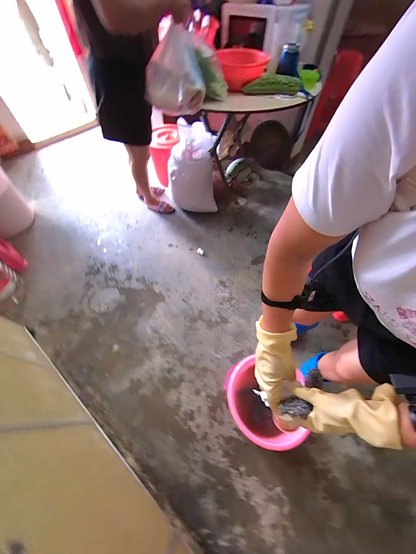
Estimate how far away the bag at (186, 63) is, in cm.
91.5
